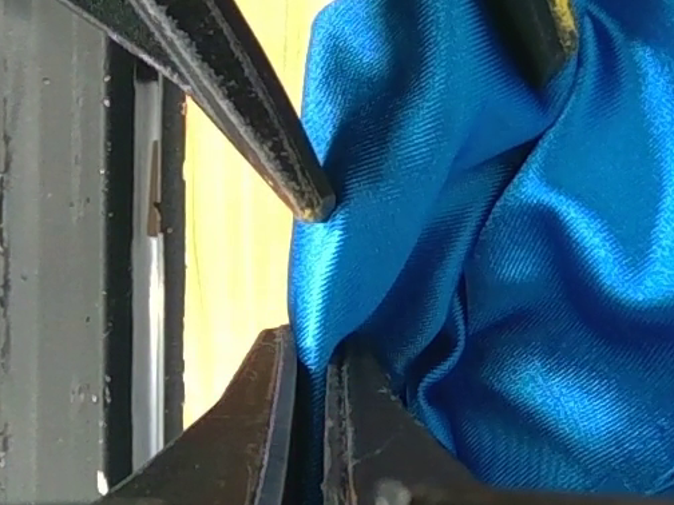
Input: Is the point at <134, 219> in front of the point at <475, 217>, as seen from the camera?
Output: No
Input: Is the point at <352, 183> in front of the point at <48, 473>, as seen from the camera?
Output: Yes
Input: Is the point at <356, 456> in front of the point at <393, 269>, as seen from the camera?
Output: Yes
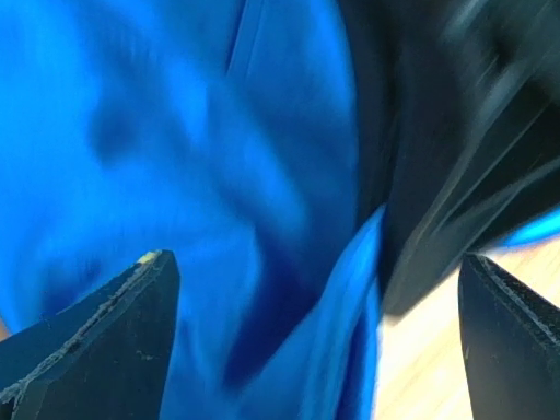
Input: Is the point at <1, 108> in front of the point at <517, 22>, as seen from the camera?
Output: No
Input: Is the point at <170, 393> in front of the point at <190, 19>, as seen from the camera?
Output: Yes
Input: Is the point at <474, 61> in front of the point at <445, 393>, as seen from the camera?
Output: Yes
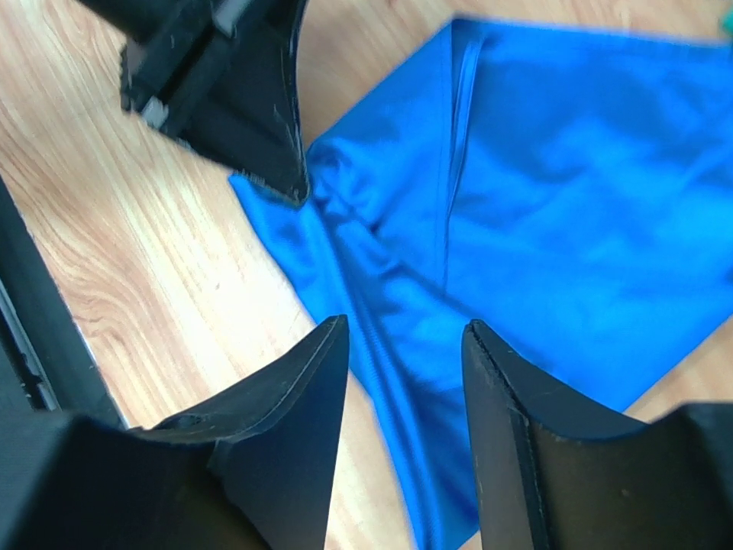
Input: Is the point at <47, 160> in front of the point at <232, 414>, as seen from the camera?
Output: No
